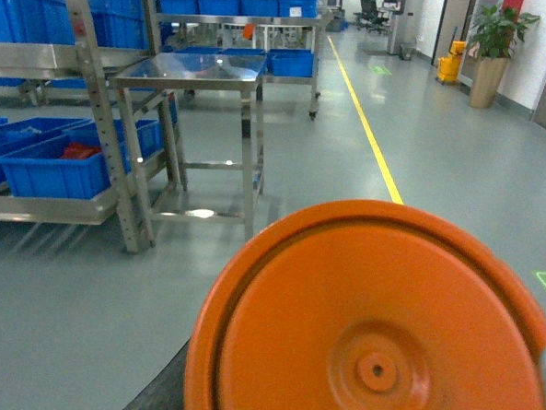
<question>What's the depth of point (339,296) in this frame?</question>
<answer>Looks like 0.082 meters.</answer>
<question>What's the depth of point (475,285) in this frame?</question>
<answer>Looks like 0.074 meters.</answer>
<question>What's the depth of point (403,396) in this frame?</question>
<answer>Looks like 0.075 meters.</answer>
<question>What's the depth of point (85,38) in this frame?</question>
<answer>Looks like 1.237 meters.</answer>
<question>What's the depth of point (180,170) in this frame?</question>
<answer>Looks like 2.188 meters.</answer>
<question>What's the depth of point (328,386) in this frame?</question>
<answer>Looks like 0.078 meters.</answer>
